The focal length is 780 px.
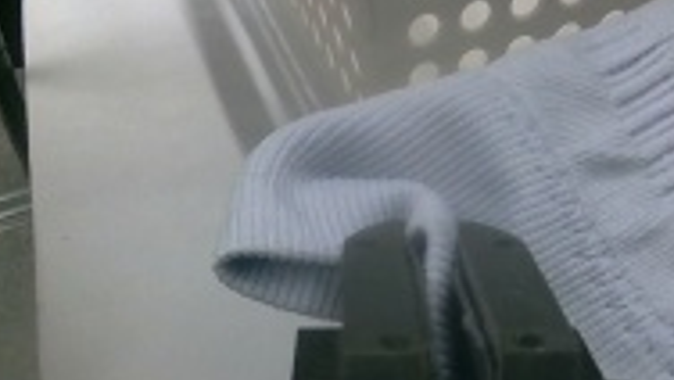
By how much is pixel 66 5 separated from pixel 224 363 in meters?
0.218

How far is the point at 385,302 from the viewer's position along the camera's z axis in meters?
0.088

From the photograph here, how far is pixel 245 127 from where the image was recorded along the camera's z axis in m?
0.279

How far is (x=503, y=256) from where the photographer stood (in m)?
0.100

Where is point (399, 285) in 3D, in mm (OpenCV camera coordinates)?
(8, 11, 93)

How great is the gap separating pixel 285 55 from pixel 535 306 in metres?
0.236

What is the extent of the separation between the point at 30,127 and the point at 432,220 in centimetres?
21.7

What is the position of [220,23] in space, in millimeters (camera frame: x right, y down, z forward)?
(-48, -69, 332)

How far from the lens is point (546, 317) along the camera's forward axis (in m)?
0.083

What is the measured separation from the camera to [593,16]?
22.7 cm

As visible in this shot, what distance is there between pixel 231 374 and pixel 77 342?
4.7 cm

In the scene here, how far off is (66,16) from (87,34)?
0.80 inches

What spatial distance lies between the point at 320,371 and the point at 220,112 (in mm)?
209

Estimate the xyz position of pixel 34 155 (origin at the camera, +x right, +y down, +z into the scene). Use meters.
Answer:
(-0.108, -0.012, 0.281)

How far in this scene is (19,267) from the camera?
1275 millimetres

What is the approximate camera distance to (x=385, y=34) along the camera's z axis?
211 mm

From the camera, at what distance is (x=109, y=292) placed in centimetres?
23.0

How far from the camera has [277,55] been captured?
309mm
